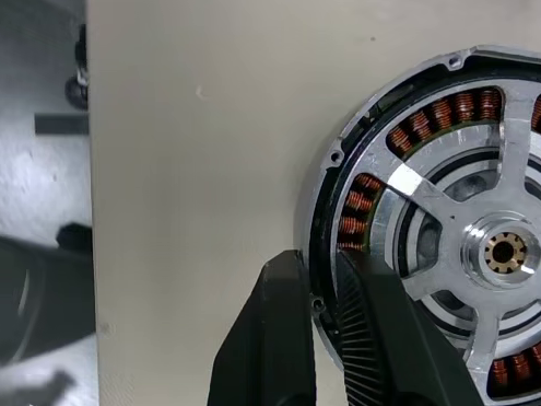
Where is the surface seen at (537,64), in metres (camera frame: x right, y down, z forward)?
(0.061, -0.032, 0.099)

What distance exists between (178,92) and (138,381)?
0.275ft

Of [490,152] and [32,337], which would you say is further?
[32,337]

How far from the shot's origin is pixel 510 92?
101mm

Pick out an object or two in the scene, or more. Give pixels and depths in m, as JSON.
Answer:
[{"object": "motor housing", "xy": [331, 173], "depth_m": 0.112}, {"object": "spoked rotor", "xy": [504, 251], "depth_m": 0.099}]

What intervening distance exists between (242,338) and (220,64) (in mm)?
85

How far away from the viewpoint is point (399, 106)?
10.4 cm

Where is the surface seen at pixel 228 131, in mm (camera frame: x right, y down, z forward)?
(-12, -20, 125)

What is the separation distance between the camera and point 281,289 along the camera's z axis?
75mm

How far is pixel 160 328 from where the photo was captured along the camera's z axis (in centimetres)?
12.3

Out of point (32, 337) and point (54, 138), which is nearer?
point (32, 337)

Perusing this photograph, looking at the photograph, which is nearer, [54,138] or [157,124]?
[157,124]

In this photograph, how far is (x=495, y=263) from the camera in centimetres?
9.8

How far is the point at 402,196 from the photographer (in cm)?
10.7

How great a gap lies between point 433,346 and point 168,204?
0.274 feet

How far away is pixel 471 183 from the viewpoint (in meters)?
0.109

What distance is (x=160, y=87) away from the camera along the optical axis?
0.404ft

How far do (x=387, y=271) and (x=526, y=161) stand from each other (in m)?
0.051
